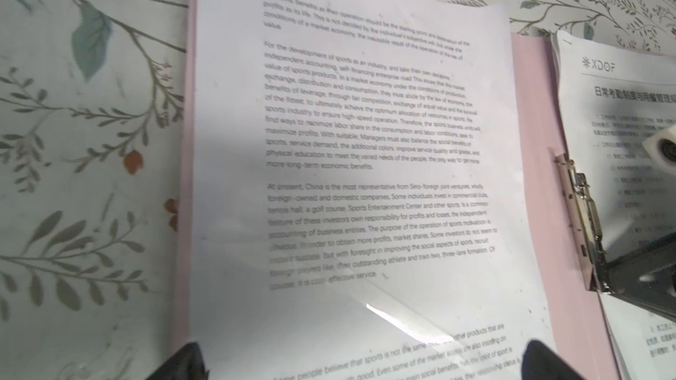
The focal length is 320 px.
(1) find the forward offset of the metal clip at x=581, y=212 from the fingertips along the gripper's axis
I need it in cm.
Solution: 13.9
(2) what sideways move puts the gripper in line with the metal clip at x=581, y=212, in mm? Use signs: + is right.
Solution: 164
